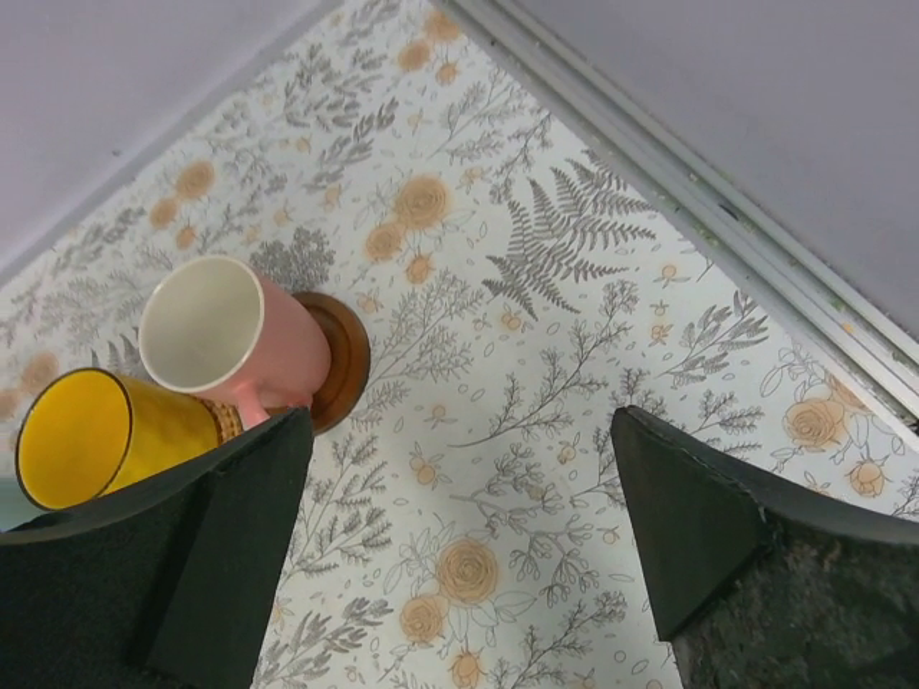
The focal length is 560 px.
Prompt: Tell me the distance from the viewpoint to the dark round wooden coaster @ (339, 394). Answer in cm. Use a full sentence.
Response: Relative to the camera, the dark round wooden coaster @ (339, 394) sits at a depth of 39.1cm.

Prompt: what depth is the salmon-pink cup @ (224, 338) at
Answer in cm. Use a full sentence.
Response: The salmon-pink cup @ (224, 338) has a depth from the camera of 35.5cm.

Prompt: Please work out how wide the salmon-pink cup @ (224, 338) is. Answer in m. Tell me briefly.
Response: The salmon-pink cup @ (224, 338) is roughly 0.072m across.

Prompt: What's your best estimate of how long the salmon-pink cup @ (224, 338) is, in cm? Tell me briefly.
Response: The estimated length of the salmon-pink cup @ (224, 338) is 11.6cm.

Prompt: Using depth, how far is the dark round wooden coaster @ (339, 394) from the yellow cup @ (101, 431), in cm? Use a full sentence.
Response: The segment joining the dark round wooden coaster @ (339, 394) and the yellow cup @ (101, 431) has a length of 17.2cm.

